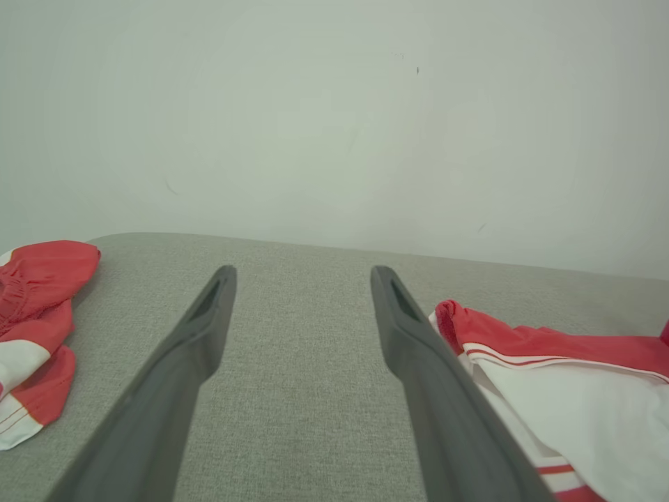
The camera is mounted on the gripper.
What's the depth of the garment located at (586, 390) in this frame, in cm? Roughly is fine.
23
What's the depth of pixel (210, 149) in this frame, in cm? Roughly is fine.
53
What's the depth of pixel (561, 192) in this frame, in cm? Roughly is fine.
62
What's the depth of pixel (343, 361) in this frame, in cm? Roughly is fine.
25
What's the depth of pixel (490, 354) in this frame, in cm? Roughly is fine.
24
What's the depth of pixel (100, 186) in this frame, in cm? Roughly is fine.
53
